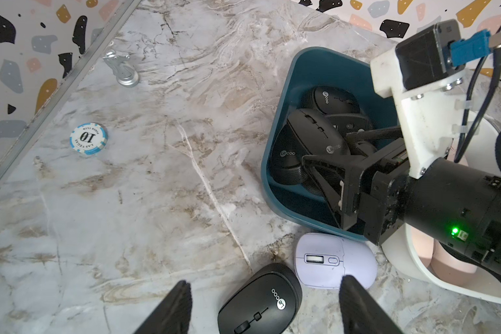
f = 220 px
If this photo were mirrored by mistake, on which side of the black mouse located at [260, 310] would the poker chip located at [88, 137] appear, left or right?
right

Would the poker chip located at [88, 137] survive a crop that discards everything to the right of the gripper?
yes

